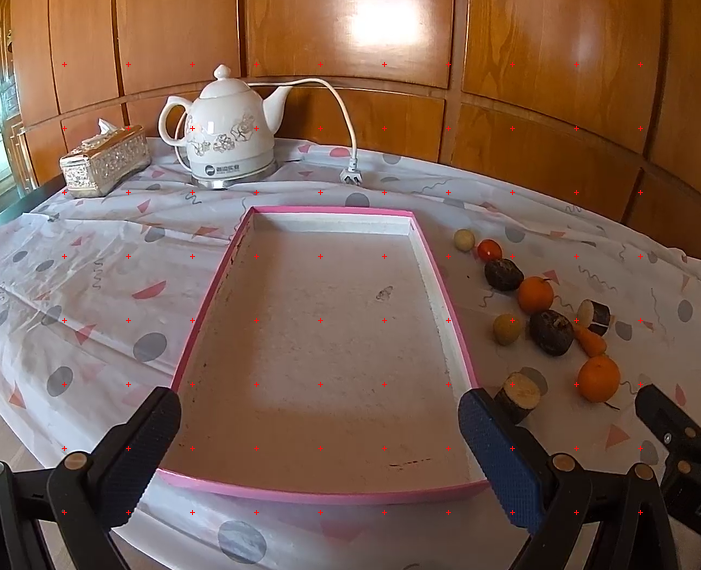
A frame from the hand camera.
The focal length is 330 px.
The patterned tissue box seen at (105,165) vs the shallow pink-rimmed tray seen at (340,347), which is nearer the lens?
the shallow pink-rimmed tray

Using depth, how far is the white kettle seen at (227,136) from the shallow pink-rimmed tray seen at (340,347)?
37.0 cm

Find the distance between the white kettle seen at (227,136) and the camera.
43.5 cm

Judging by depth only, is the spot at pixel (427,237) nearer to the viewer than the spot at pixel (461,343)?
no

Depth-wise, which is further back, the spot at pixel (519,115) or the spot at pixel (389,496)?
the spot at pixel (519,115)

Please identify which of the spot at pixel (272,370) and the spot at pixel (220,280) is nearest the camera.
the spot at pixel (272,370)

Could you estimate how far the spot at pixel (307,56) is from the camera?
47.8 cm

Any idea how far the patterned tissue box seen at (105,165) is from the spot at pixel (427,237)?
57.4 cm

